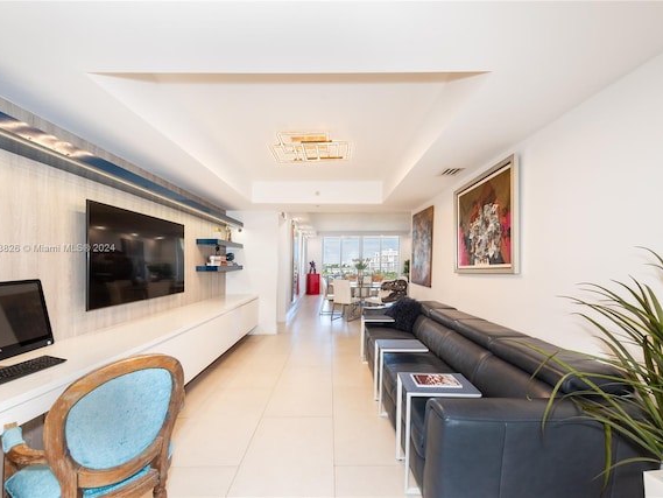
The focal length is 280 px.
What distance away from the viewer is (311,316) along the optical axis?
7389 mm

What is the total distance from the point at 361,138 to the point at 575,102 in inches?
75.7

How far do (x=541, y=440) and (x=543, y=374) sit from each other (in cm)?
47

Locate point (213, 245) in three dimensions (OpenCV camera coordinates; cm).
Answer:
(-198, -6, 487)

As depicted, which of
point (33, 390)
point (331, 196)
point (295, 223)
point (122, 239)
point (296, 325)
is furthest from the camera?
point (295, 223)

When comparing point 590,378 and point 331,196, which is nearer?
point 590,378

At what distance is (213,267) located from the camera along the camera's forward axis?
449 centimetres

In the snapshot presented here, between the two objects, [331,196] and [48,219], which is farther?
[331,196]

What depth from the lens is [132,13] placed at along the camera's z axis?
121 cm

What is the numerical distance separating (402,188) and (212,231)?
3.26 meters

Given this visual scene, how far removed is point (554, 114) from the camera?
1955mm

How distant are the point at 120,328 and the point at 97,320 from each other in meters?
0.21

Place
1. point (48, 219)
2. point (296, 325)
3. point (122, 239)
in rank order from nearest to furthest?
point (48, 219) < point (122, 239) < point (296, 325)

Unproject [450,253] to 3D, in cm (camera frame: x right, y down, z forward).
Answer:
(168, 6, 393)

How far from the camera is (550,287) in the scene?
6.79 feet

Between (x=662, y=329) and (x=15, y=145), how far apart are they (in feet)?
10.9

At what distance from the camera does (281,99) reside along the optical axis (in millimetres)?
2474

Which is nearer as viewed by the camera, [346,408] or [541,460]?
[541,460]

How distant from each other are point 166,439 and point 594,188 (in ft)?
9.19

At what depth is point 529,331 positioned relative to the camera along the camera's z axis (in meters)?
2.28

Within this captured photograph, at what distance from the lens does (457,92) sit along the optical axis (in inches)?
76.1

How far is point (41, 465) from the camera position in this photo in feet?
4.34

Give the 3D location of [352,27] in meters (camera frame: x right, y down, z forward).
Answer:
(0.10, -0.98, 1.25)
